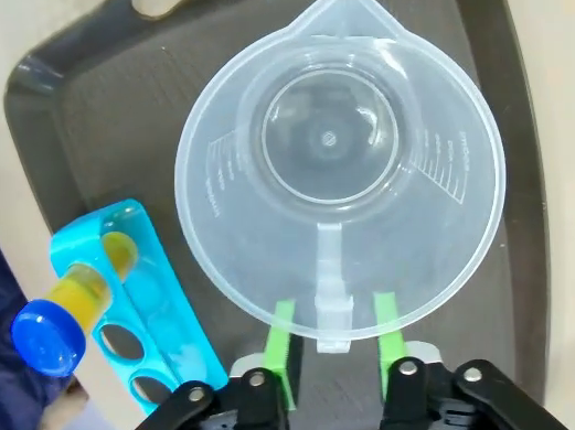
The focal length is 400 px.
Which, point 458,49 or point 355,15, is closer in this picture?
point 355,15

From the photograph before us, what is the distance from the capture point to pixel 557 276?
0.793 feet

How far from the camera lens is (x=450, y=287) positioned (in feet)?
0.37

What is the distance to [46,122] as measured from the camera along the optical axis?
21.6 centimetres

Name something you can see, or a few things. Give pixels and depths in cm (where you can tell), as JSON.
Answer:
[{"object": "blue rack", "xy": [137, 302], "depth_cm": 20.5}, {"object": "blue cap", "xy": [61, 319], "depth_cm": 14.2}, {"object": "clear measuring beaker", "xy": [336, 165]}]

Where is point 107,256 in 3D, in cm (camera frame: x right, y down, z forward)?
(-9.1, 2.1, 18.8)

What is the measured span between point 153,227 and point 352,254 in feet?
0.44

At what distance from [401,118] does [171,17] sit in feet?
0.44

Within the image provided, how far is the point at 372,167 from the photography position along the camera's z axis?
20.4 cm

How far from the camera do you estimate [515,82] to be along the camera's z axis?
0.18 meters

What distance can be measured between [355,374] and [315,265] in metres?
0.15

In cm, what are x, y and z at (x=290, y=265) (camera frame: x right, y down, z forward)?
(0.1, 1.9, 15.4)

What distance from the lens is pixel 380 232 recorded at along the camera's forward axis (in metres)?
0.17

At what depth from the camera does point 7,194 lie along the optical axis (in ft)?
0.81

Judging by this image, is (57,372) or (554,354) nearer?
(57,372)

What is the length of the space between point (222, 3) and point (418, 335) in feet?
0.79

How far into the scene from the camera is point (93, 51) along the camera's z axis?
202mm

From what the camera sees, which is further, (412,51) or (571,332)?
(571,332)
